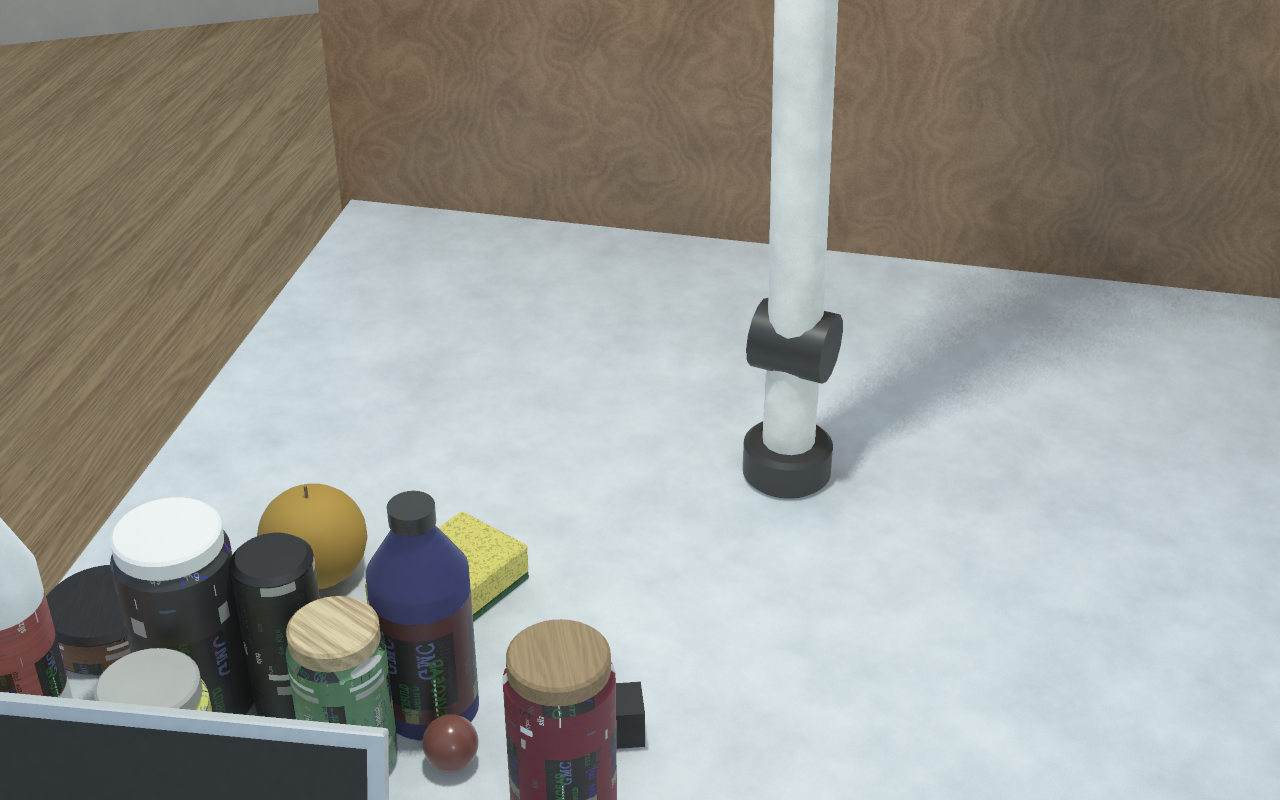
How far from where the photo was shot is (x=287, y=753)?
0.847 m

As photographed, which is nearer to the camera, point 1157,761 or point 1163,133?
point 1157,761

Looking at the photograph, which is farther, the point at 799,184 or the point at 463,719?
the point at 799,184

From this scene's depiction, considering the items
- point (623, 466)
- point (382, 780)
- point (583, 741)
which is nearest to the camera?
point (382, 780)

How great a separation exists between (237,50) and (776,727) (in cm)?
320.7

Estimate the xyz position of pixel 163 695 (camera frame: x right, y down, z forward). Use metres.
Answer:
(-0.289, 0.179, 1.011)

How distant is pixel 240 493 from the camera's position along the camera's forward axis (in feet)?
4.366

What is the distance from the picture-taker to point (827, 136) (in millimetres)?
1152

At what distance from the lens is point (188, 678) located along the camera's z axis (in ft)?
3.355

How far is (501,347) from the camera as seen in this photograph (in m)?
1.506

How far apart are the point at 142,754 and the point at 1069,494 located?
770 millimetres

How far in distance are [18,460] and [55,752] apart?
189.9cm

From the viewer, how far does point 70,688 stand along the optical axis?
3.665ft

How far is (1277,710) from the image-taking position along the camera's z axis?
3.724ft

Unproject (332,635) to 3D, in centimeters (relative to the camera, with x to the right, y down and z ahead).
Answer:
(-18.8, 14.4, 102.2)

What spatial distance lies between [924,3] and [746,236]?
297mm

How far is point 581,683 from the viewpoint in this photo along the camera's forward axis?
0.964 meters

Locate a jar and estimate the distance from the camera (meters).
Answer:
(182,593), 1.037 meters
